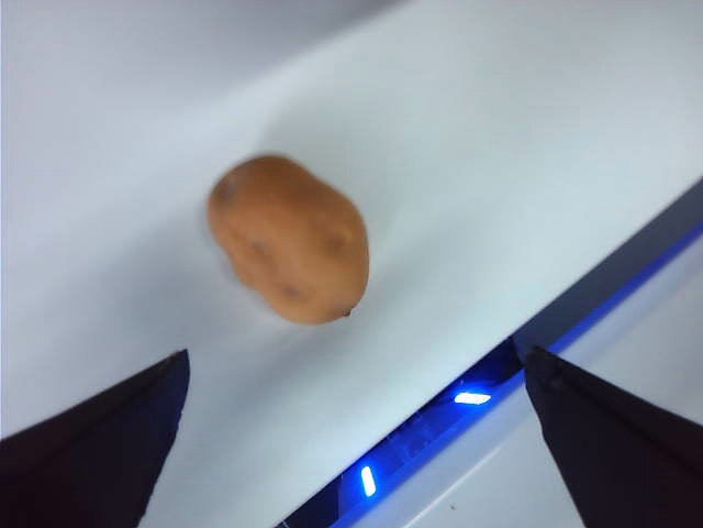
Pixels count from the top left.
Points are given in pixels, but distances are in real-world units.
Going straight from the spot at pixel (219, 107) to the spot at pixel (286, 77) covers 4.4 centimeters.
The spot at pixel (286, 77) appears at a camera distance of 29.9 centimeters.
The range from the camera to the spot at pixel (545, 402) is 12.1 centimeters.
